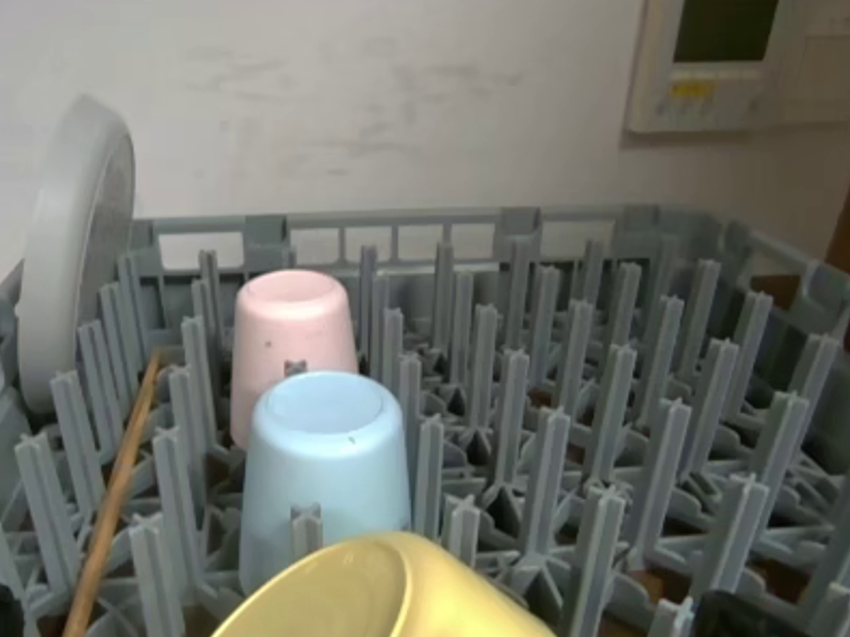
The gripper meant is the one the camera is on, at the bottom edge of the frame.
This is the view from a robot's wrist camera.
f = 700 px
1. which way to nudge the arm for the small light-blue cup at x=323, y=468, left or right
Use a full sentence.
In this image, the small light-blue cup at x=323, y=468 sits on the gripper's left.
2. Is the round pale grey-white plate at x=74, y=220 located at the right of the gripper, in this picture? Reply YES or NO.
NO
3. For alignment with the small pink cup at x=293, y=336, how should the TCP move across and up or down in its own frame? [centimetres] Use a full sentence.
Aligning the claw with the small pink cup at x=293, y=336 in the end effector's frame takes 3.1cm to the left and 6.2cm down.
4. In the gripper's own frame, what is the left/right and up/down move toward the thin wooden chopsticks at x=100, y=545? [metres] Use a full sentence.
The sideways and vertical offset from the gripper's axis to the thin wooden chopsticks at x=100, y=545 is 0.116m to the left and 0.135m down.
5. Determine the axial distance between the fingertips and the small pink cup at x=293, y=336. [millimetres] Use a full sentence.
Along the tool axis, the small pink cup at x=293, y=336 sits beyond the tool tip by 257mm.
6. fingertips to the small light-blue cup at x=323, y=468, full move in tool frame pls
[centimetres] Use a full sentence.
The fingertips will meet the small light-blue cup at x=323, y=468 after a gripper-frame move of 1.1cm to the left, 6.5cm down and 14.0cm forward.
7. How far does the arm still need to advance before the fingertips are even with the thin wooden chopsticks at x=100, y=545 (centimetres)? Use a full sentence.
The axial distance from the jaws to the thin wooden chopsticks at x=100, y=545 is 18.4cm.
